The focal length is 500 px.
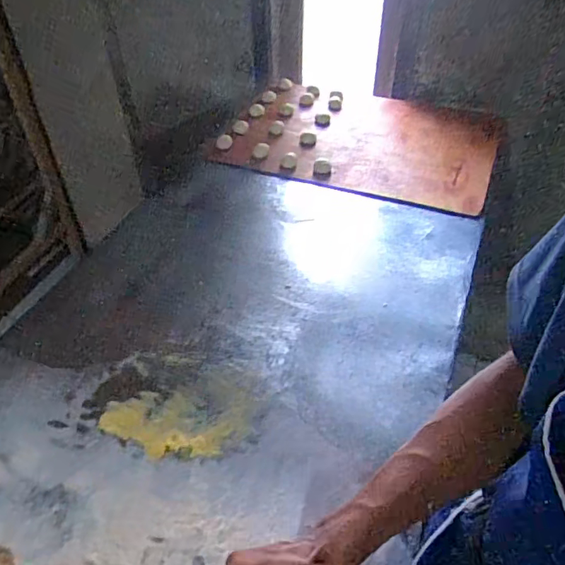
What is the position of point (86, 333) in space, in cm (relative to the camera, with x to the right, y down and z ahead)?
(-28.1, 7.3, 71.1)

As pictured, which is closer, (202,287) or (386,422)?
(386,422)

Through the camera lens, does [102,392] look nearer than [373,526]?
No

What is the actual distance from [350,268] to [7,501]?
0.57 metres

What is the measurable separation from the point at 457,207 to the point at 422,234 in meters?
0.12

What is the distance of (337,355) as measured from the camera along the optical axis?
70.3cm

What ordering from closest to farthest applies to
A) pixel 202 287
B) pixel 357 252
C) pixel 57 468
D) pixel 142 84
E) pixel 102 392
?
pixel 57 468 < pixel 102 392 < pixel 202 287 < pixel 357 252 < pixel 142 84

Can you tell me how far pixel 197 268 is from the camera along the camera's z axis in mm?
809

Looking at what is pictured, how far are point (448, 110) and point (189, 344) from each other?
102.6 cm

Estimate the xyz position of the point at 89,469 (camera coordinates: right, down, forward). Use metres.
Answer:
(-0.230, 0.223, 0.593)

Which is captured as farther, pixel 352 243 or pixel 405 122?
pixel 405 122

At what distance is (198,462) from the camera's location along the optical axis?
591mm

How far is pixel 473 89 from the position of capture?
137.0 centimetres

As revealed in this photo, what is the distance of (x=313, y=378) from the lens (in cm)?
66.9

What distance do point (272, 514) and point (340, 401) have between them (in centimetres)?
16.5

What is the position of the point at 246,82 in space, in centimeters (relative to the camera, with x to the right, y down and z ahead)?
(-8.8, -48.6, 121.1)

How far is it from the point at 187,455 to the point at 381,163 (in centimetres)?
75.2

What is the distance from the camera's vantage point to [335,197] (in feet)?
3.24

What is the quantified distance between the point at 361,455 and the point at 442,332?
242mm

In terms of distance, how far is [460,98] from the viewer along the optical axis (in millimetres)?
1359

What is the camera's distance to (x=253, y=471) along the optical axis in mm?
582

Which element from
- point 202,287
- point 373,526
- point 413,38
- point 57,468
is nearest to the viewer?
point 373,526

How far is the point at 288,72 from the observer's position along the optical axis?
1280mm
